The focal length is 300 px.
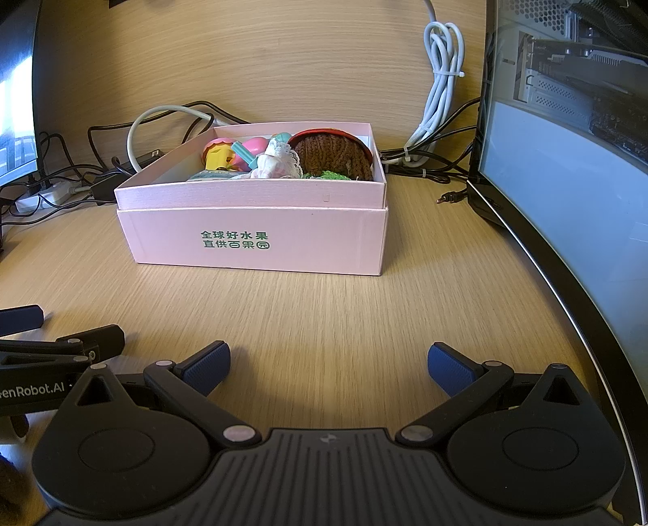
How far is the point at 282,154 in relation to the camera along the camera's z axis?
19.7 cm

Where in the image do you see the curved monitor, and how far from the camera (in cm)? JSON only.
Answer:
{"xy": [567, 170], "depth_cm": 14.9}

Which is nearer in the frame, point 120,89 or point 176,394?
point 176,394

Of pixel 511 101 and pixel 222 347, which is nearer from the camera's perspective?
pixel 222 347

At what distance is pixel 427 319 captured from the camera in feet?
0.576

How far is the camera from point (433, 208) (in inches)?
11.68

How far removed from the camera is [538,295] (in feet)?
0.623

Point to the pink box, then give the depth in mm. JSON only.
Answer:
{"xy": [259, 239], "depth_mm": 195}

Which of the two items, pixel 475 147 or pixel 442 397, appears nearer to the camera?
pixel 442 397

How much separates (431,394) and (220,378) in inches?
3.97

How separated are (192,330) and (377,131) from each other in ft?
1.066

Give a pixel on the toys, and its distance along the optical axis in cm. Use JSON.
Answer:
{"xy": [238, 161], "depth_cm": 27.3}

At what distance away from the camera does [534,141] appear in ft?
0.605

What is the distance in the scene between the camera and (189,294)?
0.191m

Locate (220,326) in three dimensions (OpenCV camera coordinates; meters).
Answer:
(-0.064, 0.032, 0.170)

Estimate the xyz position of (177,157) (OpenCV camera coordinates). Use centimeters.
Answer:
(-15.1, -11.7, 26.0)

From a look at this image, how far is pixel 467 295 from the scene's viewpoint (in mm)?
192

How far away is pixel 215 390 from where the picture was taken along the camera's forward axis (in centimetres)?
13.6

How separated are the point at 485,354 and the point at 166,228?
0.740ft

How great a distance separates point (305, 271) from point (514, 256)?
18.3 centimetres
